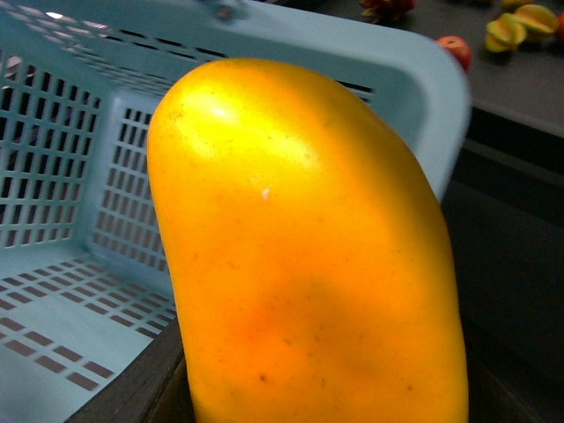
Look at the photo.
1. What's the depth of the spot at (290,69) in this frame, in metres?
about 0.07 metres
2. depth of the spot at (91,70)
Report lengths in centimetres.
about 34 centimetres
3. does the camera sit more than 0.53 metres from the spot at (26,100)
no
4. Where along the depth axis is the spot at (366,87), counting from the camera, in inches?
about 7 inches
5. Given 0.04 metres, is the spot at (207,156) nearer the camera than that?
no
